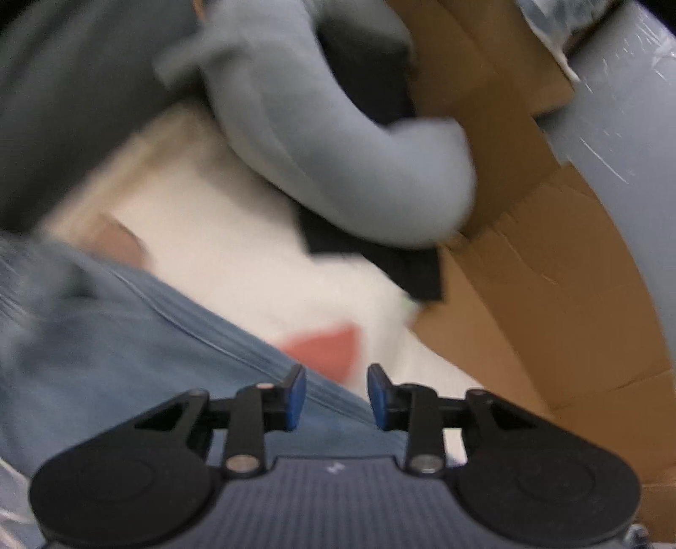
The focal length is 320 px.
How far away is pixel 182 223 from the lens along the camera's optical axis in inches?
7.43

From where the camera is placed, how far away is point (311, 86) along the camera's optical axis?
0.157 m

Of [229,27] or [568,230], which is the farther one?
[568,230]

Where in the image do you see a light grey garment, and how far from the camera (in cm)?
(338,160), 18.8 cm

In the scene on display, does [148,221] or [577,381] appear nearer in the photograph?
[148,221]

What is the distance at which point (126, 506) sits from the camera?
3.8 centimetres

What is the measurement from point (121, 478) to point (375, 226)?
219 millimetres

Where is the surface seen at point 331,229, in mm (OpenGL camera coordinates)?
(-4, 47, -240)

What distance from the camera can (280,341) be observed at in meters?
0.190

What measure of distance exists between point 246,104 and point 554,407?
0.525 meters

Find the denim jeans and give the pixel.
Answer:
(126, 338)

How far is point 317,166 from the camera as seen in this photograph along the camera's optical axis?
0.622ft

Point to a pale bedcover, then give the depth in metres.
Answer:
(220, 236), 0.197 metres

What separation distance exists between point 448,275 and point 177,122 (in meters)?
0.352

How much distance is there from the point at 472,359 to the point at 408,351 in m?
0.124

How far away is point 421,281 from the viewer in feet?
1.024

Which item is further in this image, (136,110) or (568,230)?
(568,230)

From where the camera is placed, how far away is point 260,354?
178 mm

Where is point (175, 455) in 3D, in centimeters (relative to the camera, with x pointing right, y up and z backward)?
(-3.6, -3.6, -5.6)

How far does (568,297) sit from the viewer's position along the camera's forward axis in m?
0.309
